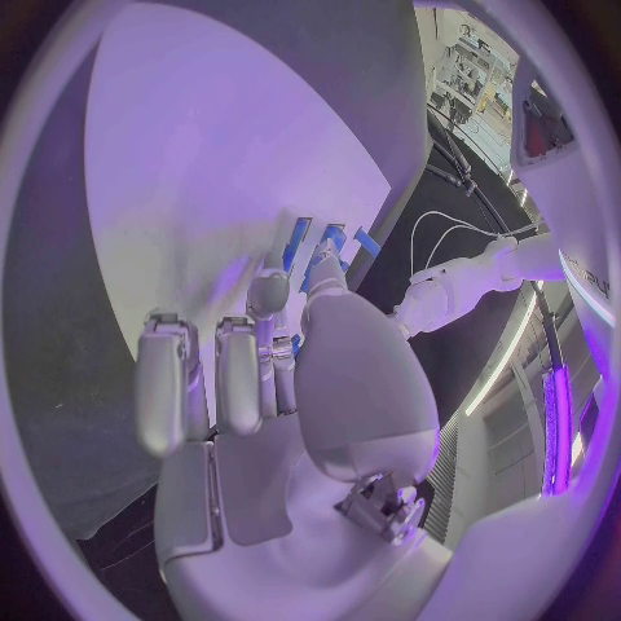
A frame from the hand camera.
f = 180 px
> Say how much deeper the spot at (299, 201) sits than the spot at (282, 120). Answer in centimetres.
~5.2 centimetres
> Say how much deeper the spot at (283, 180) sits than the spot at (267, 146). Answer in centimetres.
~2.4 centimetres
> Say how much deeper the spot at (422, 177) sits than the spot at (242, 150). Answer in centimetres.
~46.3 centimetres
